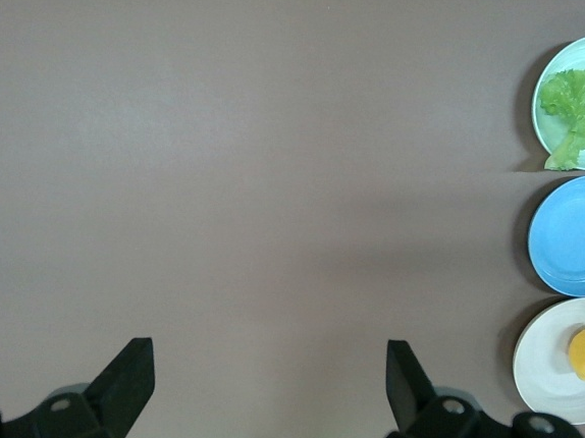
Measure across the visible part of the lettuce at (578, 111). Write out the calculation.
Physical size ≈ 12.2 cm
Opposite edges: (575, 70), (582, 150)
Size in pixels = √((582 − 575)² + (150 − 70)²) = 80 px
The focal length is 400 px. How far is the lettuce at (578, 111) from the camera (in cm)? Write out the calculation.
Distance from the camera = focal length × physical size ÷ size in pixels = 400 × 12.2 ÷ 80 = 61.0 cm
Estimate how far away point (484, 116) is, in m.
0.61
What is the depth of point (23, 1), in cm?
56.9
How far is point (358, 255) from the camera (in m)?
0.64
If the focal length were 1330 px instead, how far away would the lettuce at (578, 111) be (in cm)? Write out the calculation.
Distance from the camera = focal length × physical size ÷ size in pixels = 1330 × 12.2 ÷ 80 = 202.8 cm
